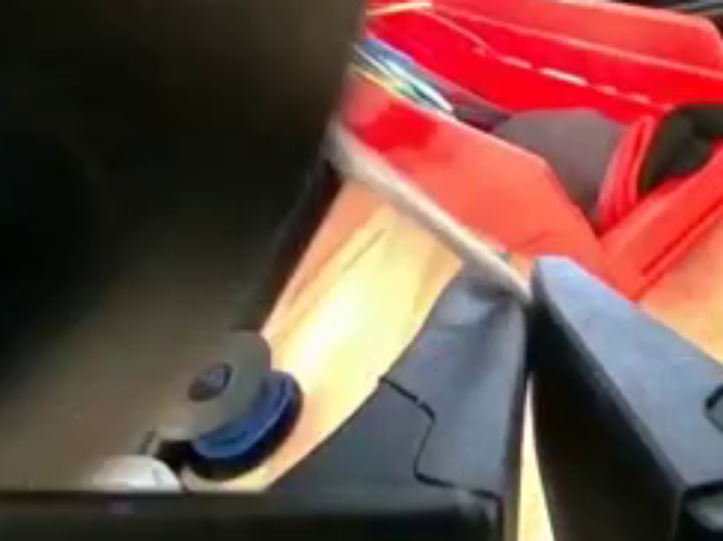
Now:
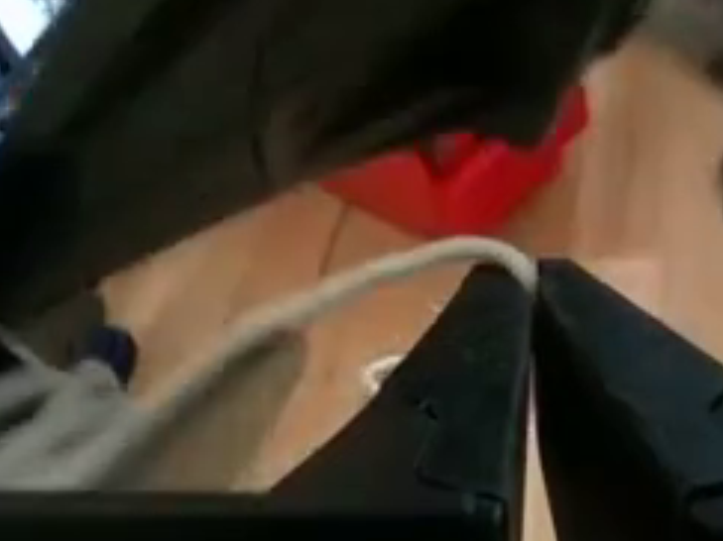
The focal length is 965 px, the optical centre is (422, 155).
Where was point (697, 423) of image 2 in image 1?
on the gripper
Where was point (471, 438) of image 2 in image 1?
on the gripper
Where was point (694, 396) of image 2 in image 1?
on the gripper
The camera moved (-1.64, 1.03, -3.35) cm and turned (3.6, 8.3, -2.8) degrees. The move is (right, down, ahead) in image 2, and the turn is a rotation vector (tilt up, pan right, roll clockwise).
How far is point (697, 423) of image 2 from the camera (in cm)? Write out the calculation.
Same point in image 1: it moves with the camera, so can't triangulate
Estimated depth ≈ 6.7 cm
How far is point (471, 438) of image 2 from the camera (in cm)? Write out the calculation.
Same point in image 1: it moves with the camera, so can't triangulate
Estimated depth ≈ 6.5 cm
